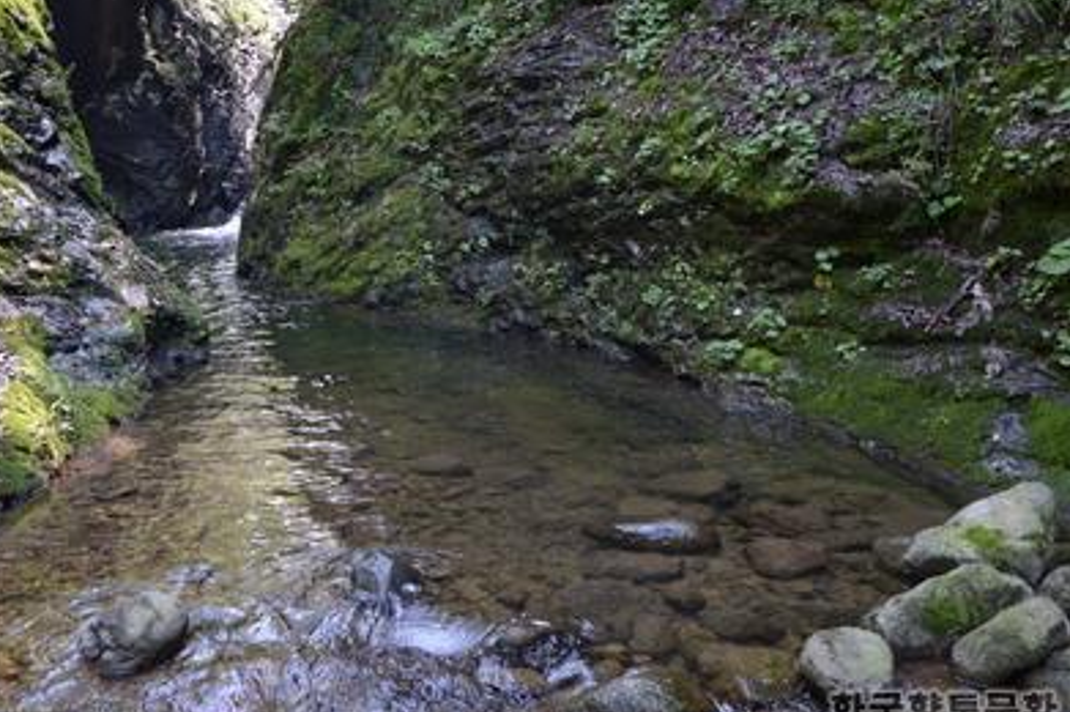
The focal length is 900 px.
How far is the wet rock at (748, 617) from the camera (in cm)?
359.8
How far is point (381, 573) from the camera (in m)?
4.035
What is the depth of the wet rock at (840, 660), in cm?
317.0
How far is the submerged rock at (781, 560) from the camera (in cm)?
407.0
